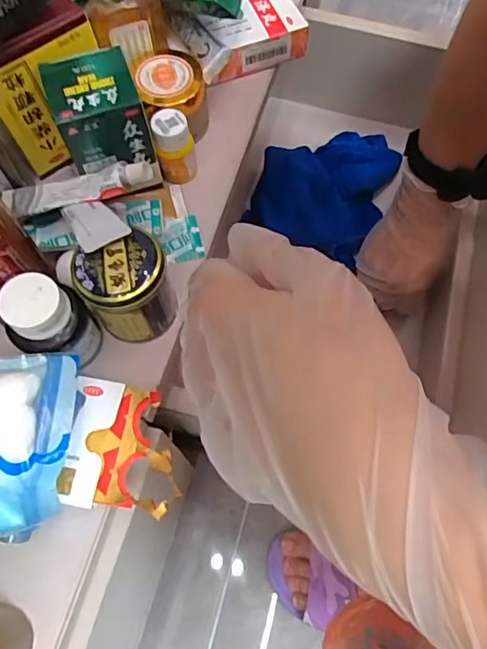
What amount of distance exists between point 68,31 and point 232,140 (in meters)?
0.145

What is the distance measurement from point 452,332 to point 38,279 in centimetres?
36.2

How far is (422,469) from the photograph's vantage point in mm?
130

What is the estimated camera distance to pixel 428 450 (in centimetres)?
13.2

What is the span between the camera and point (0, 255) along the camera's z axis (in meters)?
0.301

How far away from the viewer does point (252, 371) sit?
0.510ft

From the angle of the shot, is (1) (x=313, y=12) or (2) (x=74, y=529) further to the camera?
(1) (x=313, y=12)

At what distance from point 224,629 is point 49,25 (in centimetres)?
60.3

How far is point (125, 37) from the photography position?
14.45 inches

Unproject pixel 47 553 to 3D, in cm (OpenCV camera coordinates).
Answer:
(-10.8, 12.7, 30.7)

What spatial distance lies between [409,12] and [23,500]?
3.472 feet

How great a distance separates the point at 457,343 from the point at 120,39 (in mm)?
373

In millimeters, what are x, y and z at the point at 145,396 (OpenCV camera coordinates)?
(-58, 43, 323)

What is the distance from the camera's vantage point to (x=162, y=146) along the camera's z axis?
35.7 centimetres

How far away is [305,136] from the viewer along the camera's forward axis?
646mm

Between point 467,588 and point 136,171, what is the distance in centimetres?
27.8

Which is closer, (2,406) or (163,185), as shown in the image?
(2,406)

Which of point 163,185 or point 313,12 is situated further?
point 313,12

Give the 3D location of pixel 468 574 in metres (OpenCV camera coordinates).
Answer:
(0.052, 0.058, 0.122)

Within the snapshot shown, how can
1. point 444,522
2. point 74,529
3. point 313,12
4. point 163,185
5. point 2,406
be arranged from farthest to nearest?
point 313,12, point 163,185, point 74,529, point 2,406, point 444,522

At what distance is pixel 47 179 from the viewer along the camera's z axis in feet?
1.303

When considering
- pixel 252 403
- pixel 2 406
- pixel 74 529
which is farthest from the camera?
pixel 74 529

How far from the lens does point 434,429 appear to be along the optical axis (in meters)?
0.135
